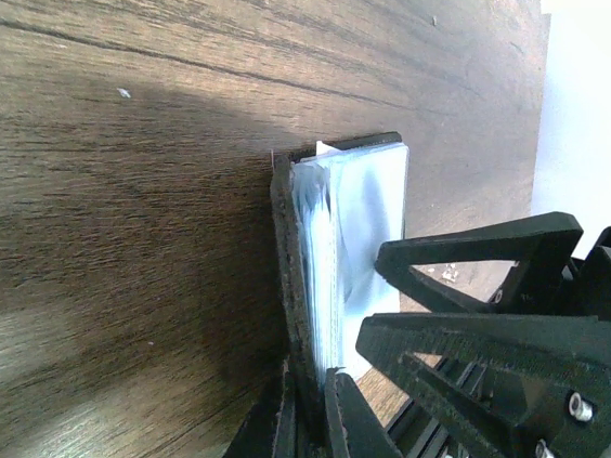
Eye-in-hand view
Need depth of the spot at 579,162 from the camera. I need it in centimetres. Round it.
The spot at 579,162 lies at roughly 61 centimetres from the camera.
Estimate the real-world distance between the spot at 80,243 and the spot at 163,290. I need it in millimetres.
Measured in 3D, the distance from the spot at 80,243 to the spot at 163,290 is 24 millimetres.
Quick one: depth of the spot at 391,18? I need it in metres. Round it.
The spot at 391,18 has a depth from the camera of 0.19 metres.
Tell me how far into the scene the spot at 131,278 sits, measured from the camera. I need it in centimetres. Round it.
The z-distance from the camera to the spot at 131,278 is 10 centimetres.
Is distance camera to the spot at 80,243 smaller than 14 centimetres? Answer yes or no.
Yes.
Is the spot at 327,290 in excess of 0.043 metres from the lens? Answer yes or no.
Yes.
